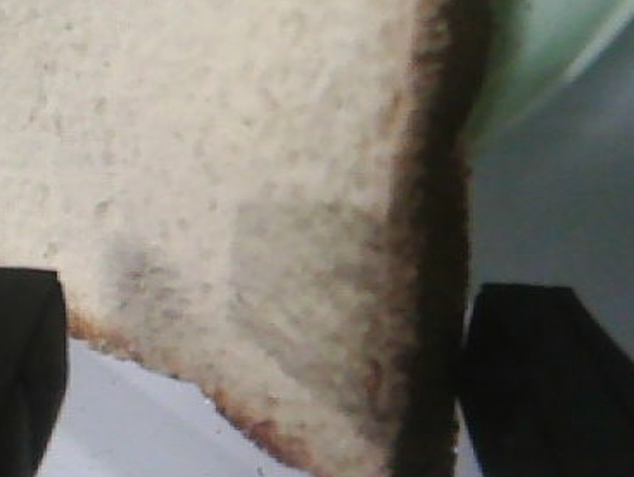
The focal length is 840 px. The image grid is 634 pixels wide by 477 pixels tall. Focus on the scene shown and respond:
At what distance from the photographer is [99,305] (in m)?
0.155

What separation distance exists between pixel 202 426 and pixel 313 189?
0.121 metres

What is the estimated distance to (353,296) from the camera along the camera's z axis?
11.5cm

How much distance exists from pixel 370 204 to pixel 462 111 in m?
0.016

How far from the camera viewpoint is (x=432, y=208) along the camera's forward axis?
0.353ft

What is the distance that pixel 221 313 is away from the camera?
0.436ft

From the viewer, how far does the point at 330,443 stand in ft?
0.404

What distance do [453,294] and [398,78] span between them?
1.17 inches

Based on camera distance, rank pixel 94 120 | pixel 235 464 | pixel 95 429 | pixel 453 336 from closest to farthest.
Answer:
pixel 453 336 → pixel 94 120 → pixel 235 464 → pixel 95 429

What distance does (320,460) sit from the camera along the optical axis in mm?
125

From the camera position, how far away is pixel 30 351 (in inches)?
3.71

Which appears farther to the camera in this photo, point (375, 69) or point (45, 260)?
point (45, 260)

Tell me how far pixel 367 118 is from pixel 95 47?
0.056 metres

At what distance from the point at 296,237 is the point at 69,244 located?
0.188 ft

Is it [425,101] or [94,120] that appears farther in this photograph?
[94,120]

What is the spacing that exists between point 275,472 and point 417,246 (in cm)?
11.3

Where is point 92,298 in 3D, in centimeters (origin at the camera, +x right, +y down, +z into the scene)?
(-4.1, 1.1, 15.6)

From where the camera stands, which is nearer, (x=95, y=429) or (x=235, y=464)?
(x=235, y=464)

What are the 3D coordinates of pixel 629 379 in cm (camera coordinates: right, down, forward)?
(3.3, 1.5, 9.5)

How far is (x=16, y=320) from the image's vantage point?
0.321ft

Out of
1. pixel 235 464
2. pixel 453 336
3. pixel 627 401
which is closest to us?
pixel 627 401

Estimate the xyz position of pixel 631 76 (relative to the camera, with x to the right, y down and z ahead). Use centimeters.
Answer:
(4.5, -2.3, 12.2)

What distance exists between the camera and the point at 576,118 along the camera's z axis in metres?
0.129
